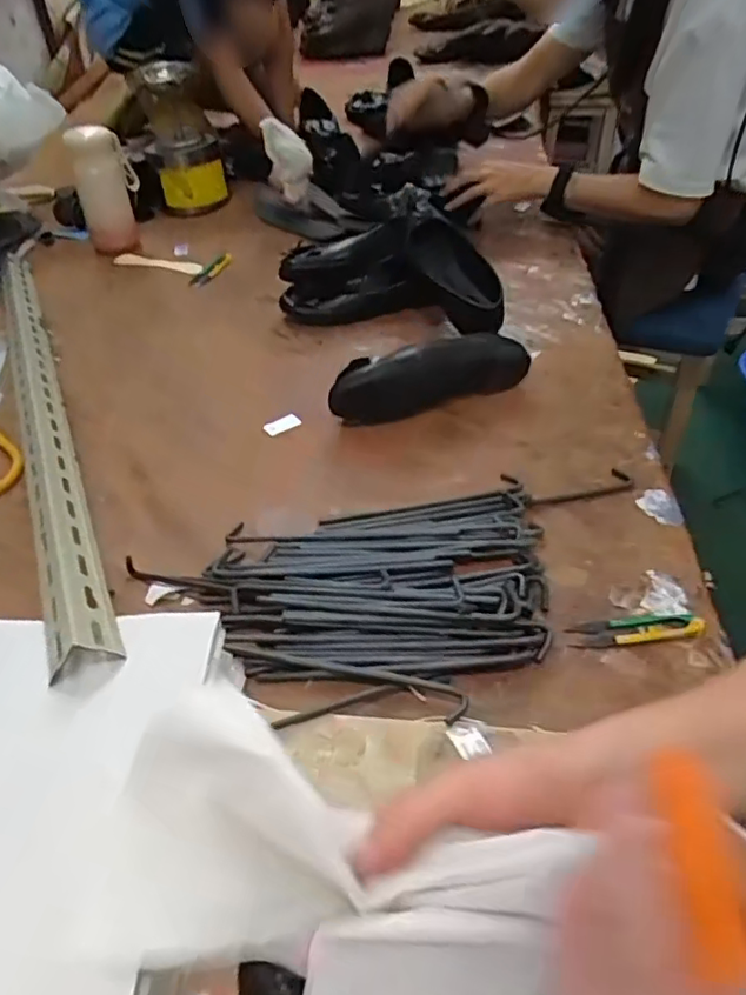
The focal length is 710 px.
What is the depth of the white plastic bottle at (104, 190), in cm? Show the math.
Edge pixels: (90, 125), (124, 253)
Actual size across the view ≈ 20.9 cm
Size in pixels = √((124 - 90)² + (253 - 125)²) = 132 px
Depth = focal length · actual size / size in pixels = 710 · 20.9 / 132 = 112.4 cm
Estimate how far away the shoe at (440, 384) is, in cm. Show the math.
Edge pixels: (328, 401), (529, 354)
Actual size across the view ≈ 23.1 cm
Size in pixels = √((529 - 328)² + (401 - 354)²) = 206 px
Depth = focal length · actual size / size in pixels = 710 · 23.1 / 206 = 79.6 cm
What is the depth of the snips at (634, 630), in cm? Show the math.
Edge pixels: (570, 641), (704, 622)
Actual size across the view ≈ 10.6 cm
Size in pixels = √((704 - 570)² + (641 - 622)²) = 135 px
Depth = focal length · actual size / size in pixels = 710 · 10.6 / 135 = 55.7 cm
